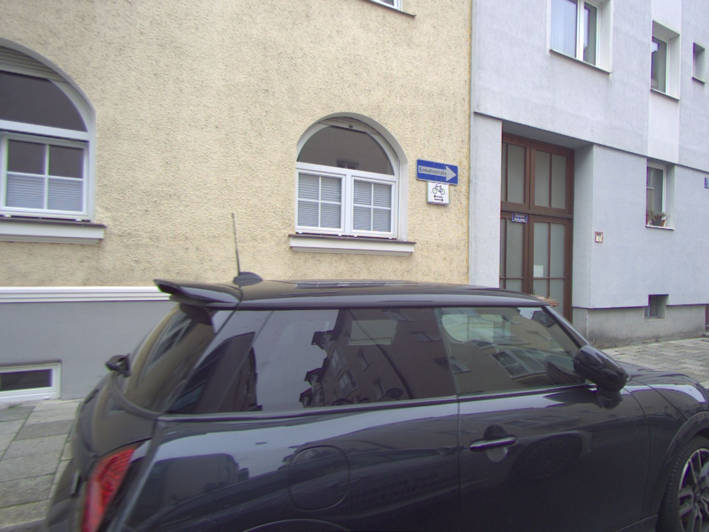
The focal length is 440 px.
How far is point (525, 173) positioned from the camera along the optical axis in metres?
7.99

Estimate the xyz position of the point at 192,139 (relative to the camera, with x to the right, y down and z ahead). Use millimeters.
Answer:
(-1802, -1362, 4989)

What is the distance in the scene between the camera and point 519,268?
800 centimetres

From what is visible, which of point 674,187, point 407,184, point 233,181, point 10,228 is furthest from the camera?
point 674,187

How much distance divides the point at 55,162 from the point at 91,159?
225 inches

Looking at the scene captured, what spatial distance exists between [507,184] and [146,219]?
589 cm

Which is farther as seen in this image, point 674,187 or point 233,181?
point 674,187

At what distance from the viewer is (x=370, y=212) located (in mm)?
6413

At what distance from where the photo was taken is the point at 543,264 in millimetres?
8293

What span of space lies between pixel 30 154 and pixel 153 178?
606 cm

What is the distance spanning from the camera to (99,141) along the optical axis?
180 inches

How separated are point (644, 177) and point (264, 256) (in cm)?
937

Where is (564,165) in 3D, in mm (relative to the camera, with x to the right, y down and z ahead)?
(4225, -1929, 8570)

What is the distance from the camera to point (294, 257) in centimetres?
557

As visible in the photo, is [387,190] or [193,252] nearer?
[193,252]

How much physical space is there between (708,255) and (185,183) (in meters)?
12.8

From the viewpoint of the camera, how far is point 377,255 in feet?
20.1

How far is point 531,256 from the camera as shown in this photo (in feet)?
26.8

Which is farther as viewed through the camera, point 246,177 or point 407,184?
point 407,184

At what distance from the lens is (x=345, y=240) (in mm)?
5787

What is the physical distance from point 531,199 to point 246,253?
5.41m

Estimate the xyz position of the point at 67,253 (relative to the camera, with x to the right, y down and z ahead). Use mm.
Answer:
(-2848, -117, 4488)

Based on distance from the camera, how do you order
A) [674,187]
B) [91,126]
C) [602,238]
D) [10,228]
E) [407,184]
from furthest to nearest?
[674,187], [602,238], [407,184], [91,126], [10,228]
